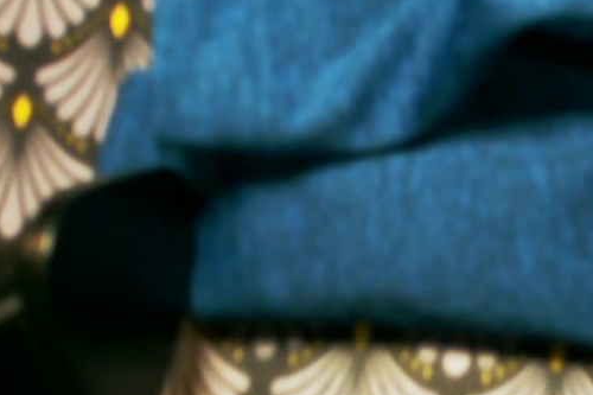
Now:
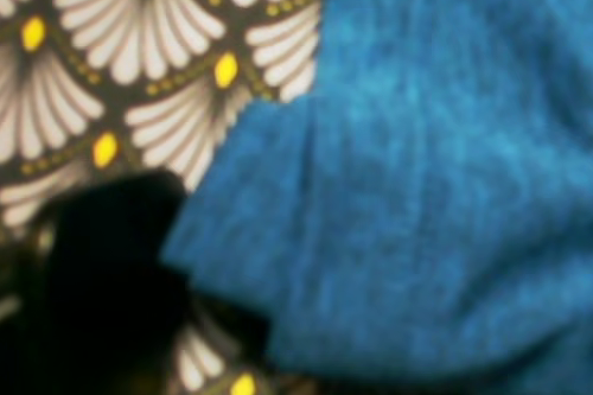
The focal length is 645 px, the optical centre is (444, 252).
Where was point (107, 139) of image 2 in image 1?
[23, 100]
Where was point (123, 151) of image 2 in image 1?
[39, 109]
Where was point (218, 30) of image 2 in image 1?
out of view
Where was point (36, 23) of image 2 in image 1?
out of view
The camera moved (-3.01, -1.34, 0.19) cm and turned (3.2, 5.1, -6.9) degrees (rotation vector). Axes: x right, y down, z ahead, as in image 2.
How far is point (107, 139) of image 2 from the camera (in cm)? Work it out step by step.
In image 1: (23, 100)
Lens distortion: small
With the camera's turn undone = (23, 100) rotated by (-3.2, -5.1, 6.9) degrees = (-36, 74)
Disparity in x = -36 − 107 = -143 px
Pixels from centre = -36 − 444 = -480 px
Depth = (focal length × move right − pixels from centre × move ahead) ÷ disparity = (645 × (-3.01) − (-480) × 0.19) ÷ (-143) = (-1941.45 − (-91.2)) ÷ (-143) = -1850.25 ÷ (-143) = 12.9 cm
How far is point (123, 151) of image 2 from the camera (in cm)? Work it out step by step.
In image 1: (39, 109)
Lens distortion: small
With the camera's turn undone = (39, 109) rotated by (-3.2, -5.1, 6.9) degrees = (-20, 86)
Disparity in x = -20 − 123 = -143 px
Pixels from centre = -20 − 444 = -464 px
Depth = (focal length × move right − pixels from centre × move ahead) ÷ disparity = (645 × (-3.01) − (-464) × 0.19) ÷ (-143) = (-1941.45 − (-88.16)) ÷ (-143) = -1853.29 ÷ (-143) = 13.0 cm
